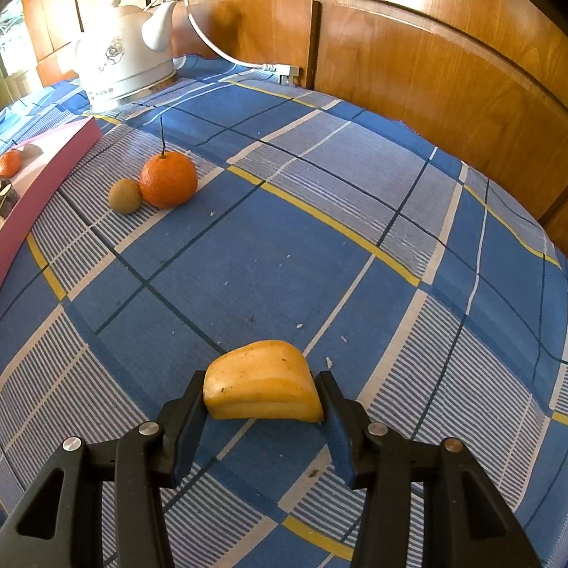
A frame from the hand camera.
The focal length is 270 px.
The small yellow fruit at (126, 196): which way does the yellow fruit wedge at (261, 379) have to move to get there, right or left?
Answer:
left
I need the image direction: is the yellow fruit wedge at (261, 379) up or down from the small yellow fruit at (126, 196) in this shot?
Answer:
down
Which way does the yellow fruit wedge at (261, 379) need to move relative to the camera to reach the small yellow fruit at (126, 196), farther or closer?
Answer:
farther
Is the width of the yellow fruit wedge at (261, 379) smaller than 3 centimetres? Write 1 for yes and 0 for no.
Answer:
0
